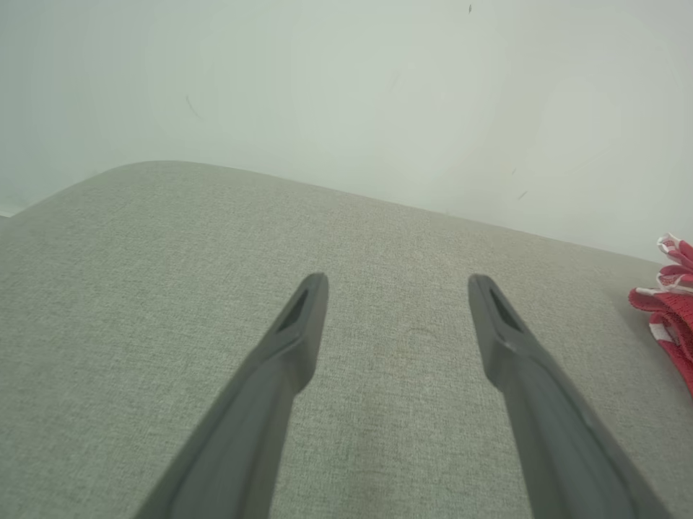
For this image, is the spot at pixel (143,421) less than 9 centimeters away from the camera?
No
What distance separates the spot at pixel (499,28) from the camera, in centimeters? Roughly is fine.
50 centimeters
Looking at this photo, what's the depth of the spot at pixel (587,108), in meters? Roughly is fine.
0.53 meters
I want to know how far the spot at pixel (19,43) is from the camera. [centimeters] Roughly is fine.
60 centimeters
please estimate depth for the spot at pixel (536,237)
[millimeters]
427 millimeters
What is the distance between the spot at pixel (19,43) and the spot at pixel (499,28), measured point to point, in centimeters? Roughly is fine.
76 centimeters
